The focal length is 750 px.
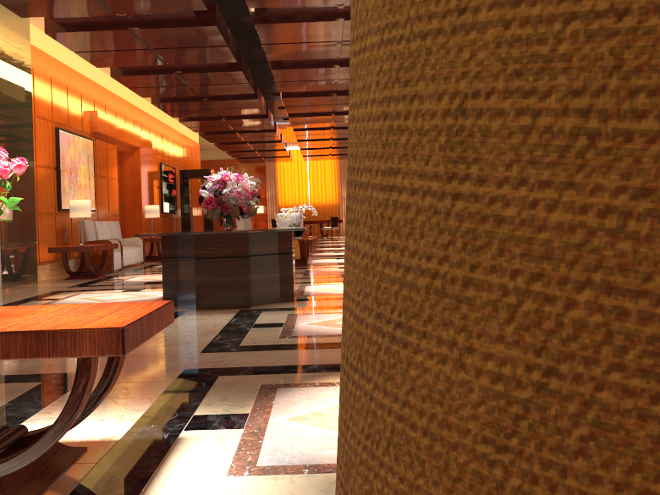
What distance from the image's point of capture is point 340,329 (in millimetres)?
5600

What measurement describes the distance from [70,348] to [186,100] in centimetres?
1338

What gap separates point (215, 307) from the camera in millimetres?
7133

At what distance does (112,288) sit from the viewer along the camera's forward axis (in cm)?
1003

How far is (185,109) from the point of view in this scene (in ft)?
52.3

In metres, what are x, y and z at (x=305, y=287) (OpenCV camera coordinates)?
(-0.30, 0.48, 9.15)

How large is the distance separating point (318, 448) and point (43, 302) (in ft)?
21.3

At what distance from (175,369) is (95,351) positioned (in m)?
2.17

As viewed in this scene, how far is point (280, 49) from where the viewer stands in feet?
34.9

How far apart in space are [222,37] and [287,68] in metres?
2.41

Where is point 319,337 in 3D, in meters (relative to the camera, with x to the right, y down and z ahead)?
(-0.08, 0.62, 5.28)

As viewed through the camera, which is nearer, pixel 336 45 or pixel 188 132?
pixel 336 45

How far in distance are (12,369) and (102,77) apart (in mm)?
12597

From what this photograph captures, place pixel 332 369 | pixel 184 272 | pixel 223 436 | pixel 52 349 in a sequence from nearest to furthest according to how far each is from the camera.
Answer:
pixel 52 349, pixel 223 436, pixel 332 369, pixel 184 272

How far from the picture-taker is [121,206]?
17936 mm

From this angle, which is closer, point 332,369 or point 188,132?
point 332,369

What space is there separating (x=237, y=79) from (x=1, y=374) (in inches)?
361

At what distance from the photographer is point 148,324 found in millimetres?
2471

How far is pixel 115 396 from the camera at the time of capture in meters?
3.67

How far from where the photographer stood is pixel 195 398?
11.7 feet

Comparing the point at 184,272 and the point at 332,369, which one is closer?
the point at 332,369

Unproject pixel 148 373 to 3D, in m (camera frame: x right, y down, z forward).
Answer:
(-1.01, 0.70, 4.20)

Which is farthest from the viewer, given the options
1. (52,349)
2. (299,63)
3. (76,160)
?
(76,160)
